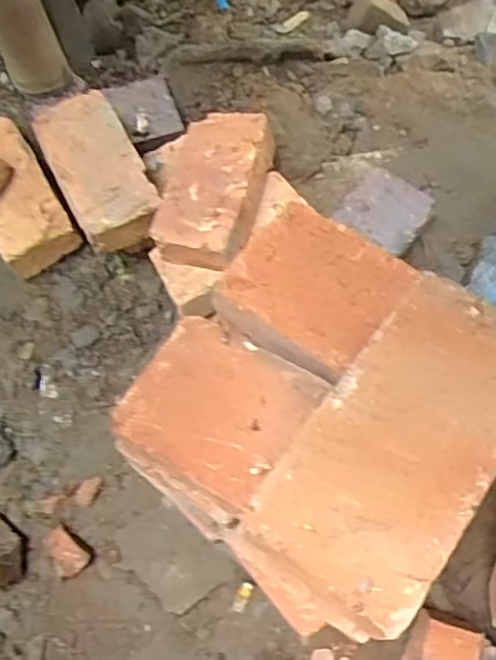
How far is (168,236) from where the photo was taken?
2.002 feet

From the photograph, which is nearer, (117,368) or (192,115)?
(117,368)

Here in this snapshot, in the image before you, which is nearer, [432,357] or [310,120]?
[432,357]

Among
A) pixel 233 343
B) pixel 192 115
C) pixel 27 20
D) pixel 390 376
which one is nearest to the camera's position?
pixel 390 376

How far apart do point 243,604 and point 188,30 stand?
2.277 feet

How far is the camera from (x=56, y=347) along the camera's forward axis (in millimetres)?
675

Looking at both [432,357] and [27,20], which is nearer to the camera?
[432,357]

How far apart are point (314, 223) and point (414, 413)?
170 mm

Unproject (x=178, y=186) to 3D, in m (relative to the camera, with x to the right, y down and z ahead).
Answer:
(-0.069, -0.142, 0.635)

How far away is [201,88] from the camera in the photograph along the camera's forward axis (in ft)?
2.53

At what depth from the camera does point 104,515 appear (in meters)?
0.60

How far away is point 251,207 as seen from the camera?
0.62m

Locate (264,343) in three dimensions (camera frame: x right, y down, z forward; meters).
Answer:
(0.011, 0.009, 0.428)

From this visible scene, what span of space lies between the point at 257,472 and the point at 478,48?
2.172ft

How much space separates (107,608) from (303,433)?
33.1 centimetres

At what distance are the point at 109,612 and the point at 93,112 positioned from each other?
49.9 centimetres

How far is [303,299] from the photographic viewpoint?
1.432 ft

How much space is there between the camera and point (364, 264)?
0.45 m

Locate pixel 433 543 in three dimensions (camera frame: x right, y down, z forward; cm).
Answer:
(9.5, 10.9, 32.9)

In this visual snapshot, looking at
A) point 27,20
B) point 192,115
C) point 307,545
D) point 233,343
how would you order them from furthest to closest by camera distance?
point 192,115 > point 27,20 > point 233,343 > point 307,545

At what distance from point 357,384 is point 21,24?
57.1cm

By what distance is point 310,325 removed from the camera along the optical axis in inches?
16.84

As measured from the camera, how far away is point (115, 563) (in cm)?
57.6
